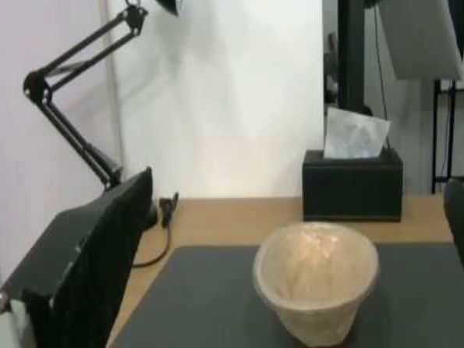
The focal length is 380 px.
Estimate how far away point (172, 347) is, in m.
0.47
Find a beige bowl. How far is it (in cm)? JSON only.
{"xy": [313, 268], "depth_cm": 53.2}
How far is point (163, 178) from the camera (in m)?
0.99
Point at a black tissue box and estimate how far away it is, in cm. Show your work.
Pixel: (342, 189)
Edges: (302, 185), (402, 185)
Size in the image = 402 − 302 = 100 px
Physical size ≈ 19.3 cm
Depth = focal length × physical size ÷ size in the image = 380 × 19.3 ÷ 100 = 73.3 cm
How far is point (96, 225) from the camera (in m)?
0.10
